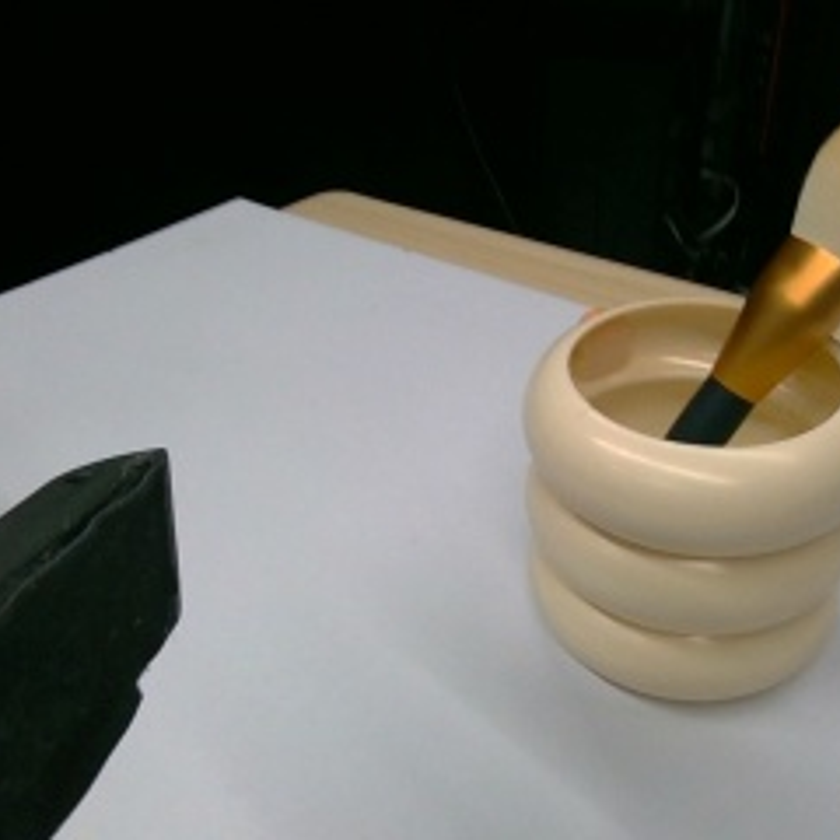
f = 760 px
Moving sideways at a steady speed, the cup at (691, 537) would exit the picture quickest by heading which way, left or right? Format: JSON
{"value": "right"}
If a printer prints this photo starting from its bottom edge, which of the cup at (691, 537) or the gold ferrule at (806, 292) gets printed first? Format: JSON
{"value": "the cup"}
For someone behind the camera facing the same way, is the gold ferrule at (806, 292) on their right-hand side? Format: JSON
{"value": "yes"}
